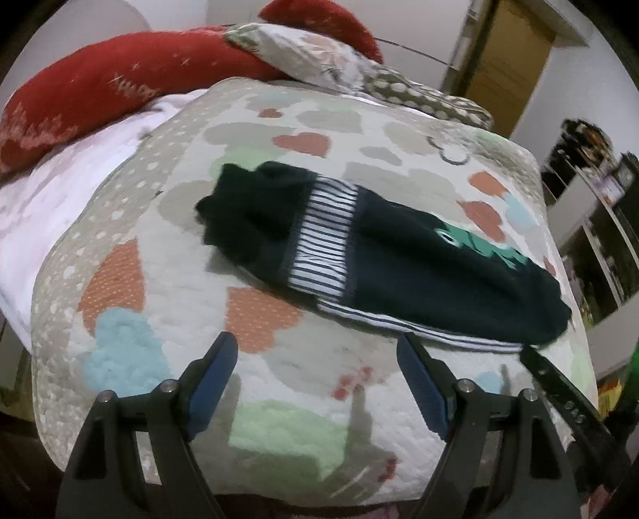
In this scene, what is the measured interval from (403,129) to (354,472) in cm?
54.6

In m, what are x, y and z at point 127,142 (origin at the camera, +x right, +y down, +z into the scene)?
(-0.356, -0.236, 0.310)

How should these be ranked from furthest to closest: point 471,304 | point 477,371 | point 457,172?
point 457,172
point 471,304
point 477,371

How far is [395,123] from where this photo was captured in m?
0.437

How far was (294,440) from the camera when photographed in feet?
0.447

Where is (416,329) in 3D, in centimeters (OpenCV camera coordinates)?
(7.9, 4.9, 18.0)

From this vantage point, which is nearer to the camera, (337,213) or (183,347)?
(183,347)

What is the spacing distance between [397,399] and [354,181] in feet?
0.808

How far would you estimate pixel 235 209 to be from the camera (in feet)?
0.576

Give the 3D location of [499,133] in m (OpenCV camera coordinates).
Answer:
(2.180, -1.621, 1.997)

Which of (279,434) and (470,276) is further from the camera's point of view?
(470,276)

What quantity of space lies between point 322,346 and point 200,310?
3.84 inches

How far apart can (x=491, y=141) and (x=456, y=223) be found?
0.372 meters

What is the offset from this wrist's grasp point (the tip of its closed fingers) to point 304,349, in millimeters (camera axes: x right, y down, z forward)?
(-9, 24, 41)

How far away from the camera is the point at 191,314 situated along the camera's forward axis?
170 mm

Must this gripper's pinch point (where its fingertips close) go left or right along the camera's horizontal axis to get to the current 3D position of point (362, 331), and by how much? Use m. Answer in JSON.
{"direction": "right", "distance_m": 0.036}

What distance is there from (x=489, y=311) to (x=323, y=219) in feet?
0.619

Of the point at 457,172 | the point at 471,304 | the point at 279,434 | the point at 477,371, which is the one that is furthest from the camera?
the point at 457,172

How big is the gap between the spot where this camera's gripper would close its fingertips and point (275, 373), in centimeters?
5.6

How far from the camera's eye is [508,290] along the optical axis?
21.3 cm

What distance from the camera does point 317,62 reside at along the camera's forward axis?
485 mm

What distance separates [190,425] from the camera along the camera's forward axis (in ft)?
0.199

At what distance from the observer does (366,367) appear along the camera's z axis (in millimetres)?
171

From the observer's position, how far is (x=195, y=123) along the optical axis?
1.117ft

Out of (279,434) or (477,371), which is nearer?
(279,434)

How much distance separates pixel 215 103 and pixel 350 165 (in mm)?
338

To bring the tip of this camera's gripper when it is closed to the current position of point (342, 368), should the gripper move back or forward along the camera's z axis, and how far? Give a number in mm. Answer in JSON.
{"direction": "forward", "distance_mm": 38}
